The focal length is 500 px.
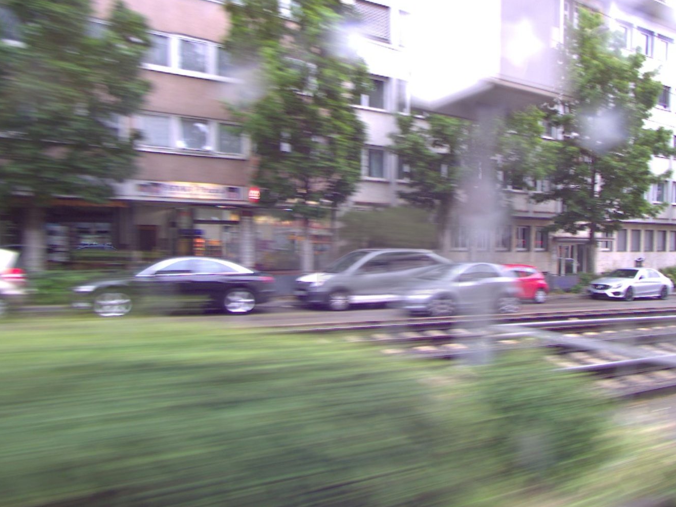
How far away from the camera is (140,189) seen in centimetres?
1892

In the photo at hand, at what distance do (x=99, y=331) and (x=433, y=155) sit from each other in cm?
1340

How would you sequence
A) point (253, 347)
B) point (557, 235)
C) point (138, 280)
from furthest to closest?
point (557, 235) → point (138, 280) → point (253, 347)

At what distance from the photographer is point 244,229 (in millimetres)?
21055

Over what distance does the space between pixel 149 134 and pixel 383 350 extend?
14777 millimetres

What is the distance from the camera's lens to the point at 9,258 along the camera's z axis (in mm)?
11659

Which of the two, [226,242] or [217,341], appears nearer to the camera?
[217,341]

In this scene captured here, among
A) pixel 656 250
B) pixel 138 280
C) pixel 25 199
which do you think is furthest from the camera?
pixel 656 250

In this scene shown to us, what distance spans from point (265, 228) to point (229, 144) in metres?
6.81

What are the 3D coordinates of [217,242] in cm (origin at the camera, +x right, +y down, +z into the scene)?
(-556, -46, 2416)

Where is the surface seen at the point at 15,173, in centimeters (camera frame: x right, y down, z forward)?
(-773, -184, 1301)

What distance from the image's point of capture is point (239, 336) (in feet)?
29.7

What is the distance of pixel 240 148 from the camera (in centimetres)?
2054

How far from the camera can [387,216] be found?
2400 cm

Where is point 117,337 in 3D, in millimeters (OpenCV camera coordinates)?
(-3420, 1270, 8243)

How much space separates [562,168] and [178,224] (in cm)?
1876

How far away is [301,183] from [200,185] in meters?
4.51

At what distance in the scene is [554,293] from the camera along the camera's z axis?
71.2ft

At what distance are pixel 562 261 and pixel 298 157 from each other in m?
20.3

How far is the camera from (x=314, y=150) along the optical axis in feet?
51.6

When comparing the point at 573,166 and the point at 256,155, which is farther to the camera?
the point at 573,166

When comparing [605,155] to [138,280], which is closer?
[138,280]

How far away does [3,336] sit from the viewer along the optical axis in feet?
27.1
